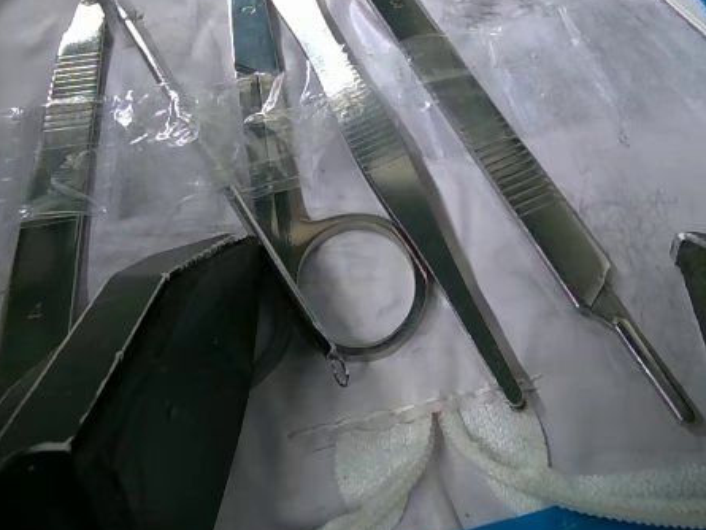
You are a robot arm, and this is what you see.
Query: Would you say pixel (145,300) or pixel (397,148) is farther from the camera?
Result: Pixel (397,148)
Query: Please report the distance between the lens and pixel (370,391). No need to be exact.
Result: 9 cm
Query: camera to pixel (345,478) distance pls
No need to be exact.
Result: 9 cm
